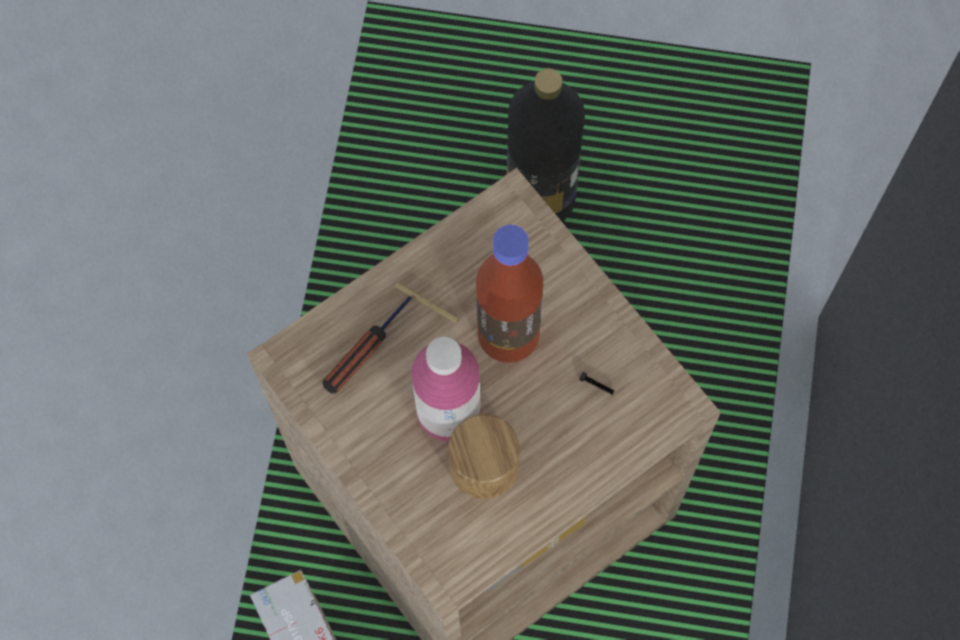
Compute the depth of the spot at column 654, row 528 in camera coordinates. I need it in meters.
Answer:
1.97 metres
Compute the depth of the cylinder seen at column 484, row 456 in camera coordinates. I need it in meters.
Answer:
1.51 metres
Compute the depth of the spot at column 98, row 69 in camera coordinates. I need it in meters.
Answer:
3.25 metres
Compute the depth of the bottle seen at column 547, row 139 in camera coordinates. I need it in meters.
Answer:
1.89 metres
Compute the depth of the spot at column 207, row 315 in camera coordinates. I need it in meters.
Answer:
3.07 metres
Compute the depth of the spot at column 331, row 92 in camera coordinates. I need it in meters.
Answer:
3.22 metres
How far off is the bottle seen at column 547, row 139 from the cylinder seen at column 484, row 456 (meters)?
Answer:
0.51 metres
how far is the spot at column 654, row 528 from the spot at column 98, row 69 in real life
I need it in meters.
Answer:
1.75 metres
